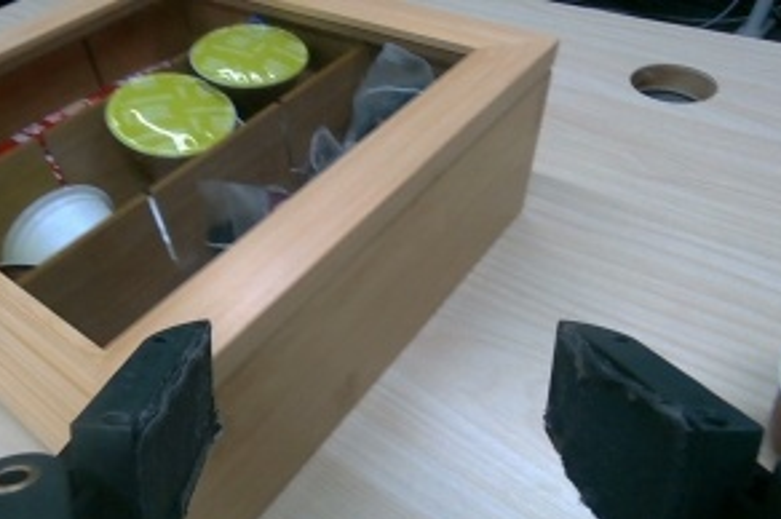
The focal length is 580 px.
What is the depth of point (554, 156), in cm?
32.1
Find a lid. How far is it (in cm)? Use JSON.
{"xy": [167, 113], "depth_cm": 24.4}
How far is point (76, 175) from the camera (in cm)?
25.1
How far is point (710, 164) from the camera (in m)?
0.31
